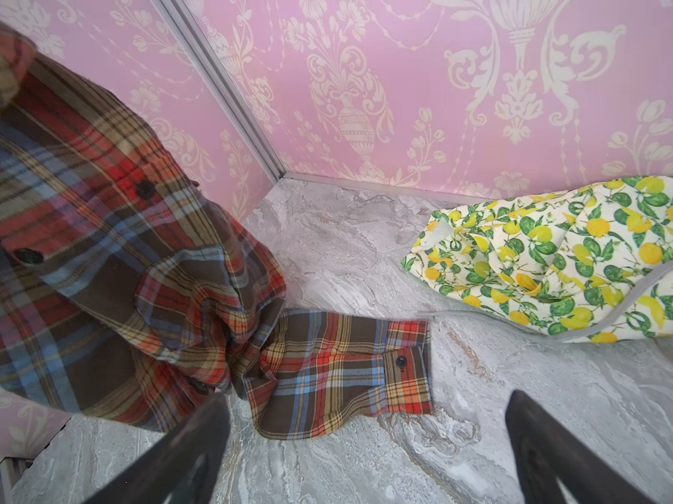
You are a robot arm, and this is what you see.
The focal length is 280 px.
* **up-down alignment to the plaid cloth @ 66,186, tool frame (m; positive means up):** 0.04
* **the lemon-print cloth @ 543,259 left or right of hand:** right
* **the plaid cloth @ 66,186 left-right relation to gripper:** left
* **axial distance tip to the lemon-print cloth @ 543,259 (m):** 0.23
* **the plaid cloth @ 66,186 forward offset from fingertips along the tool axis (m):** 0.12
